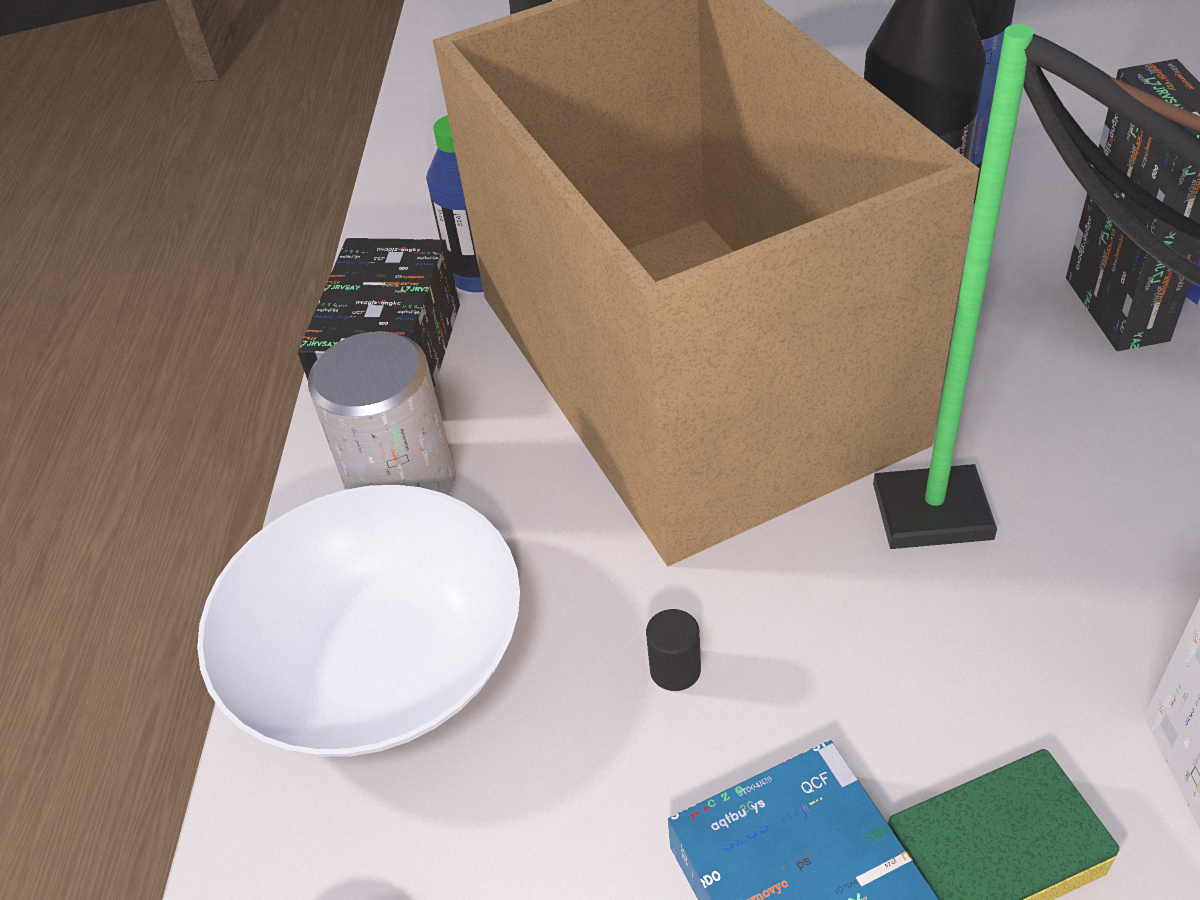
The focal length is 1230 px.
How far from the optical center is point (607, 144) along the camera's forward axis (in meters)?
0.903

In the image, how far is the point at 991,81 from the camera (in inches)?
35.49

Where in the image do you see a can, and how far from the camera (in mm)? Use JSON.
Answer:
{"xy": [381, 413], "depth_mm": 733}

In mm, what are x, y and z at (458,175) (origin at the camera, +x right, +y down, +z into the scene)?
(-103, -199, 891)

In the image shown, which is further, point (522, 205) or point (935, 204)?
point (522, 205)

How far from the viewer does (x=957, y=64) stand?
76.7 centimetres

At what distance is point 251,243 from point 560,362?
5.074 feet

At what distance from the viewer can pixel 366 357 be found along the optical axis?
760mm

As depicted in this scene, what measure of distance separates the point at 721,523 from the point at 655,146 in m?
0.319

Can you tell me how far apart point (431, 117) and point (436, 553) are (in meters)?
0.529

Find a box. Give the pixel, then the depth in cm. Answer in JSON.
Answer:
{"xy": [1112, 260], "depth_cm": 84.2}

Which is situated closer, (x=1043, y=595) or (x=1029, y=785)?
(x=1029, y=785)

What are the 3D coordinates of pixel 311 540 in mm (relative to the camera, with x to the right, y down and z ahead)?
(-180, 57, 768)

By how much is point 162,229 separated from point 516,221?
5.511 feet

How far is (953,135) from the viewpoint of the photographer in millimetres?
800

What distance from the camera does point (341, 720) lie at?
2.324ft

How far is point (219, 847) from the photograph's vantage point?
0.668 m

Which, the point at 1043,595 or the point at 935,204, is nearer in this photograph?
the point at 935,204

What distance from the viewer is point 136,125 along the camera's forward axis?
251.0 centimetres
